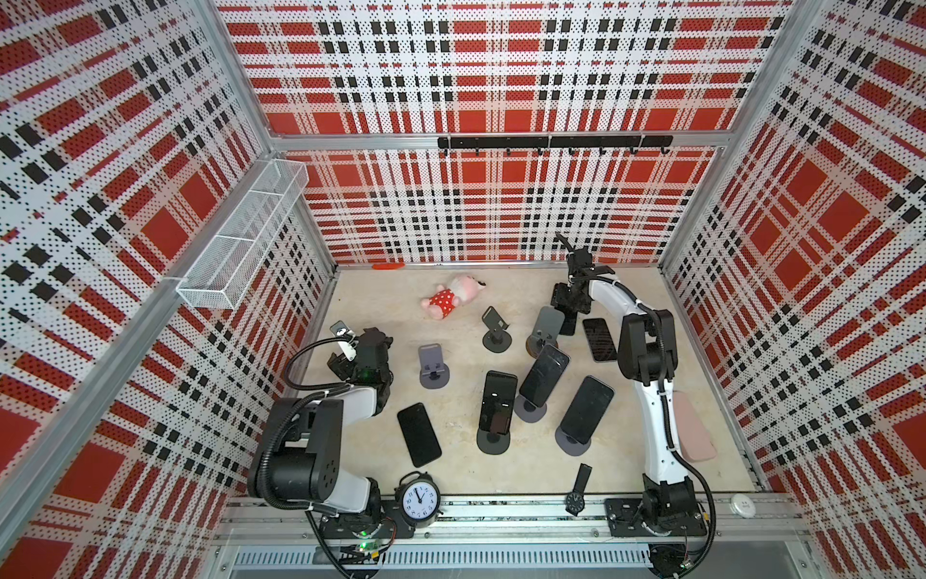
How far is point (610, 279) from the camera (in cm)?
80.4
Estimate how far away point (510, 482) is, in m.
0.799
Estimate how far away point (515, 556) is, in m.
0.711
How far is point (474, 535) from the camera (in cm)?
73.9
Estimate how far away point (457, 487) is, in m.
0.790
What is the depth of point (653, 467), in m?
0.664
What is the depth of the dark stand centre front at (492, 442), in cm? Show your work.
True span ≈ 8.6 cm
Endpoints: (475, 440), (510, 445)
Span in pixels = √((510 - 475)² + (445 - 440)²) = 35 px
Focal length ≈ 350 px
Depth = focal length · true span / span in pixels = 350 · 8.6 / 35 = 86.0 cm
